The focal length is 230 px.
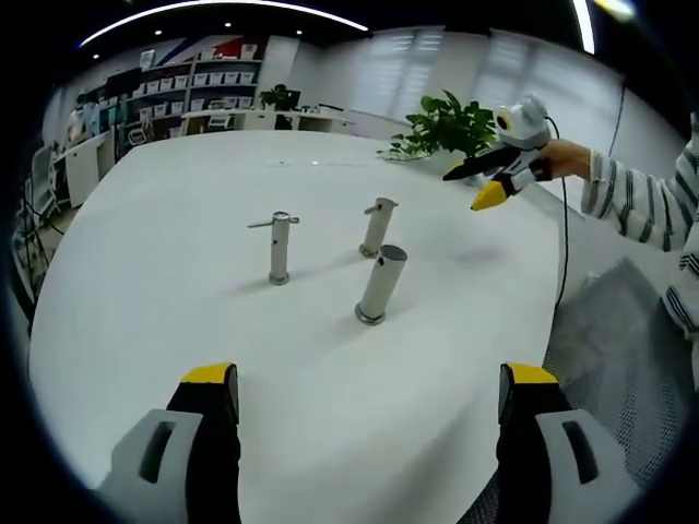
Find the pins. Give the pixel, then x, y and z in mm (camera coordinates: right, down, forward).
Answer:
(379, 283), at (10, 12, 164)

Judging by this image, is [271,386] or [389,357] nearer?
[271,386]

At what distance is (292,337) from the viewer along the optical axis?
0.156 meters

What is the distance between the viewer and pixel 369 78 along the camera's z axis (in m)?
3.001

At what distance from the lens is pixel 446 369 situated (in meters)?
0.166

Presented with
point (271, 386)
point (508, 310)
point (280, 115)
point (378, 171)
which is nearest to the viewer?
point (271, 386)

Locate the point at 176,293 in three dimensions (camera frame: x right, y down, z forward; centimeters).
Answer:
(-16.0, 2.2, 14.7)

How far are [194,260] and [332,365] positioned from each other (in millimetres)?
165

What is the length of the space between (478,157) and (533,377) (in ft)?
1.032

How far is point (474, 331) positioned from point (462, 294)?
0.183 ft

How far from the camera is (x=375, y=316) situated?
0.185 meters

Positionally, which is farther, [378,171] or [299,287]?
[378,171]

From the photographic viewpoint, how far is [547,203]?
1727 mm

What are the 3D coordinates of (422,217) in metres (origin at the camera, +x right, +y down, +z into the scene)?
(0.102, -0.088, 0.403)

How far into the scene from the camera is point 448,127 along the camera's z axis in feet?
2.342

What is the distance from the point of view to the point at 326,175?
46.0 centimetres

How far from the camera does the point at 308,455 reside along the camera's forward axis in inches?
3.73

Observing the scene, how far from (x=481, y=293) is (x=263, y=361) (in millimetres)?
252
